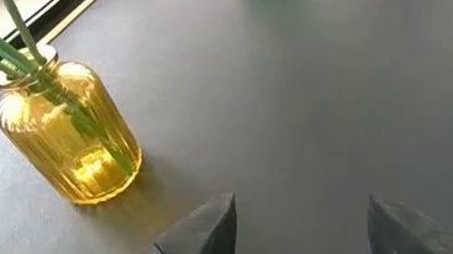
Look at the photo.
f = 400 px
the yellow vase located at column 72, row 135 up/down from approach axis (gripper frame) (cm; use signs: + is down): 2.0
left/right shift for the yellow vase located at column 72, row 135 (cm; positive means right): -13.0
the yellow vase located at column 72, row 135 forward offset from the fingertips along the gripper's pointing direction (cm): 13.0
